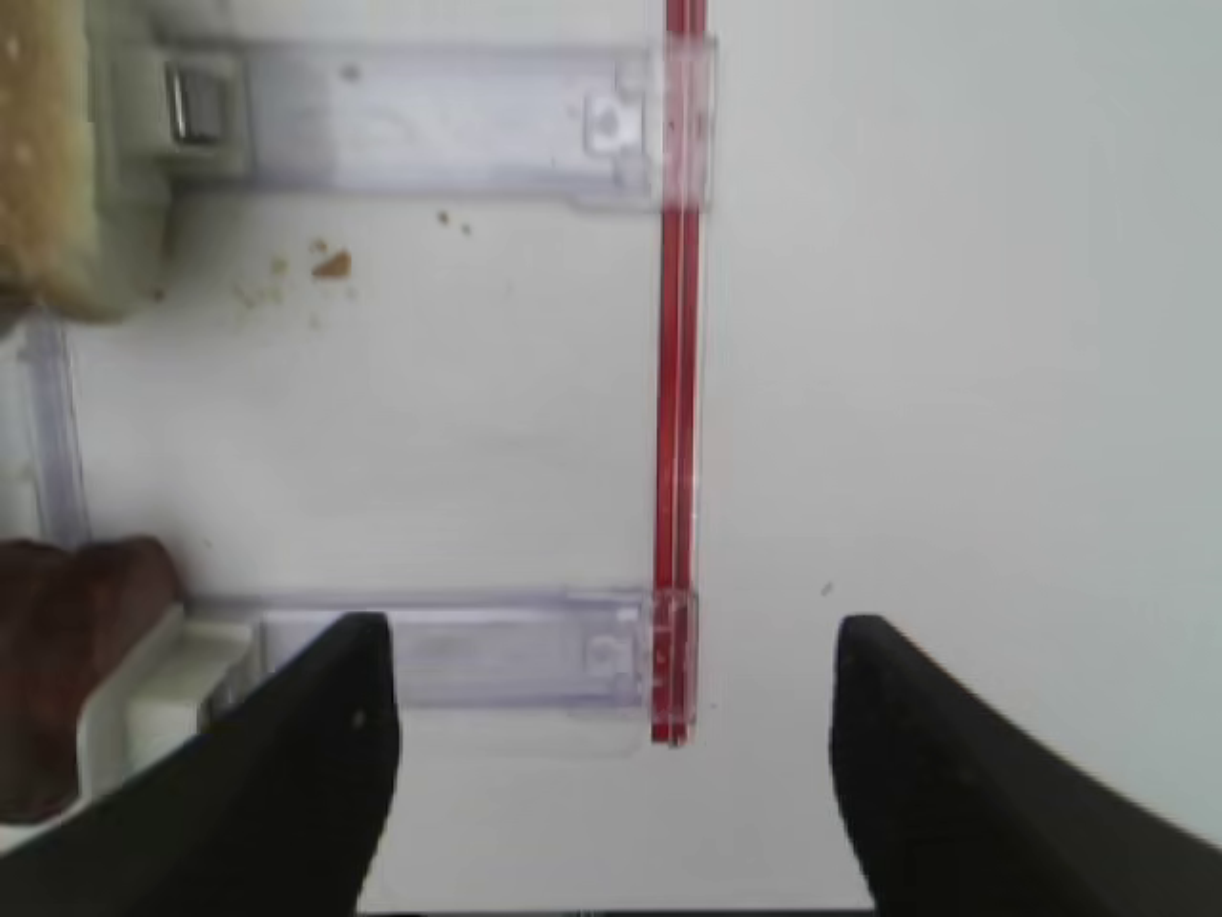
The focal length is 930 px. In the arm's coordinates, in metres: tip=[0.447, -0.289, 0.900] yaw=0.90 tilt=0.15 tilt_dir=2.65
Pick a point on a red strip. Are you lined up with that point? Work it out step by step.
Red strip: pixel (676, 383)
Where the gripper would land: (624, 434)
Error right in the picture ≈ 0.014 m
Error up in the picture ≈ 0.014 m
Picture right, in the arm's axes = (cos(yaw), sin(yaw)) = (cos(0.90), sin(0.90)) = (0.622, 0.783)
Picture up, in the arm's axes = (-sin(yaw), cos(yaw)) = (-0.783, 0.622)
Move = error right × picture right + error up × picture up = 0.014 × (0.622, 0.783) + 0.014 × (-0.783, 0.622) = (-0.002, 0.020) m
New position = tip + move = (0.447, -0.289) + (-0.002, 0.020) = (0.445, -0.269) m
Length of the move = √((-0.002)² + 0.020²) = 0.02010 m
Lined up (within 0.02 m)? 0.02010 ≥ 0.02, so no
